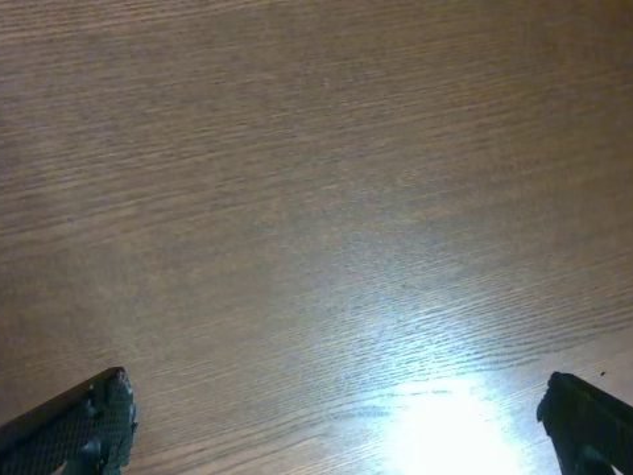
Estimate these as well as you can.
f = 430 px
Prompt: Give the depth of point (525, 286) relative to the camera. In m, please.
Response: 0.308 m or so.

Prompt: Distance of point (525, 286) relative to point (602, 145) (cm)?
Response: roughly 11.7 cm

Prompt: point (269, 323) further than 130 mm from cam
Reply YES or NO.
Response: YES

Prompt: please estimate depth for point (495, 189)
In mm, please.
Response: Depth: 288 mm.

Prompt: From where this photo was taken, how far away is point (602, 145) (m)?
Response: Maybe 0.299 m.

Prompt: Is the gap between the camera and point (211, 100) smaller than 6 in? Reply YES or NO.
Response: NO

